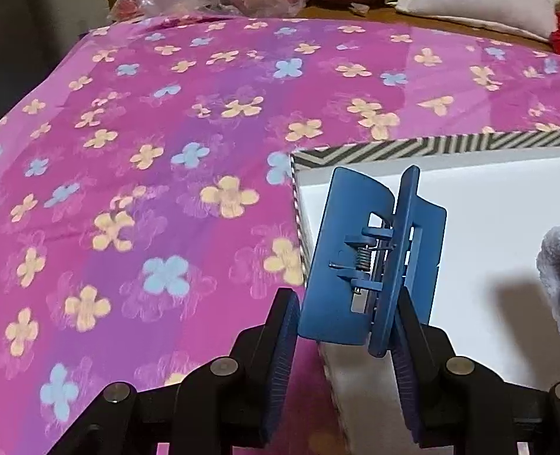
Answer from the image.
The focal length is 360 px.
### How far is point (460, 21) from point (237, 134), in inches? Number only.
24.6

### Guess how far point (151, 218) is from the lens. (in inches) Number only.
11.6

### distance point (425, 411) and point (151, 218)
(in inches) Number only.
10.7

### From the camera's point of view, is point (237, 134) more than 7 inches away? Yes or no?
yes

